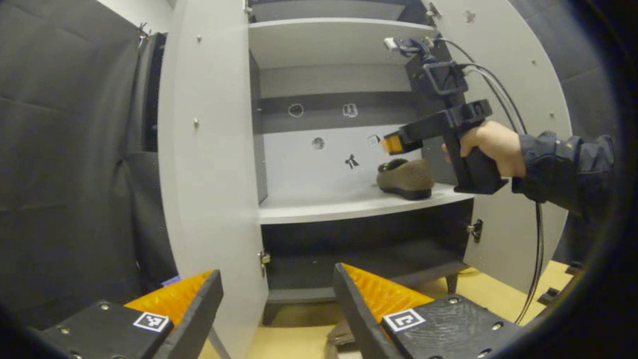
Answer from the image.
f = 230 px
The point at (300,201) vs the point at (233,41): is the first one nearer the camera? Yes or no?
no

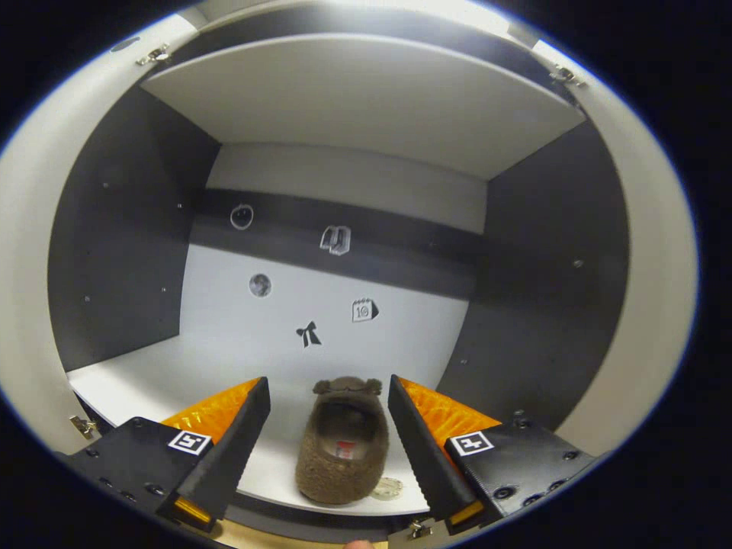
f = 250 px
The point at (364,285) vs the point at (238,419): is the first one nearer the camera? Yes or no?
no

